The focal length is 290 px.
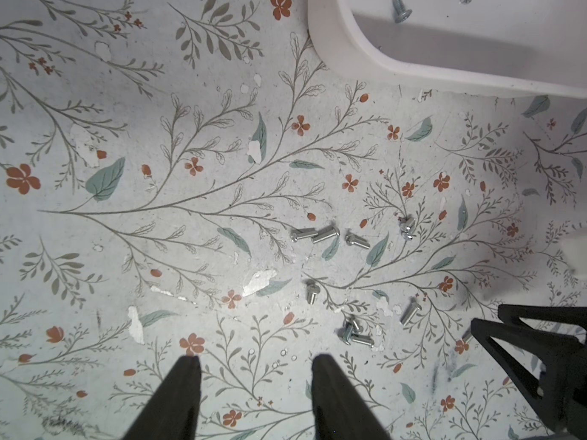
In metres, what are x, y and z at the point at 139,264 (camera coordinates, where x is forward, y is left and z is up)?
(0.198, 0.113, -0.030)

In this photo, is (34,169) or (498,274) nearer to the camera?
(34,169)

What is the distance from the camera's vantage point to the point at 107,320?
0.197 metres

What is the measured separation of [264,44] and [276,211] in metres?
0.114

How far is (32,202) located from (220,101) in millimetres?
139

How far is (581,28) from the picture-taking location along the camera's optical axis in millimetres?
280

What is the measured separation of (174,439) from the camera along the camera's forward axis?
0.235 ft

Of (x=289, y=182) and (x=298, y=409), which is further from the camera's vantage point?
(x=298, y=409)

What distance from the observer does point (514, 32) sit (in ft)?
0.853

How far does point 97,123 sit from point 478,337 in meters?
0.366

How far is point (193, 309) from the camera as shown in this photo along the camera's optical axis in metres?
0.217

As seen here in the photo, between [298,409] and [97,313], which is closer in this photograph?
[97,313]

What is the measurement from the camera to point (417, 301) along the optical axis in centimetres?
28.8

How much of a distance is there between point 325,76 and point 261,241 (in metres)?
0.129

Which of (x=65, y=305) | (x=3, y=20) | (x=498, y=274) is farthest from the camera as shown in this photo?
(x=498, y=274)

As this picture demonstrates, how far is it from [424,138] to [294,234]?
5.42 inches

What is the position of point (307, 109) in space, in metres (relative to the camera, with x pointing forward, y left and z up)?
(0.219, -0.009, 0.079)

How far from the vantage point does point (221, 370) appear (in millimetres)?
234

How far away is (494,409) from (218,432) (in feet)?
1.012

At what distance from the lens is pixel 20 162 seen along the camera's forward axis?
0.531 feet

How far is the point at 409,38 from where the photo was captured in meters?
0.229

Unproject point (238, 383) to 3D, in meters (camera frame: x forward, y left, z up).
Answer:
(0.242, 0.048, -0.128)

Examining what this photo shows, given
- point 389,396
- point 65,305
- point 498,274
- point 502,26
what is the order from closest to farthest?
point 389,396 < point 65,305 < point 502,26 < point 498,274
